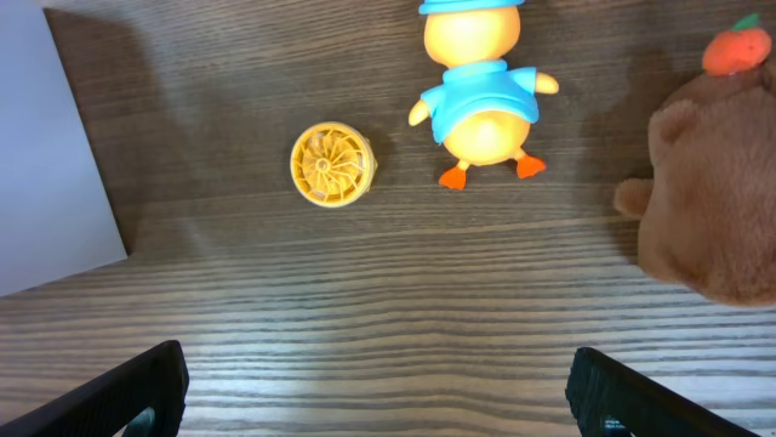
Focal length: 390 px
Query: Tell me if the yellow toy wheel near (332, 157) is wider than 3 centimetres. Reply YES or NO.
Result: YES
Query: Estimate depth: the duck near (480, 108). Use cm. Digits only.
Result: 19.5
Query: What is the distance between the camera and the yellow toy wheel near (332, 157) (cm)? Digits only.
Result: 23.7
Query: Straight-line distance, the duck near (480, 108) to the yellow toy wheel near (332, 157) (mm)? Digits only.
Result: 91
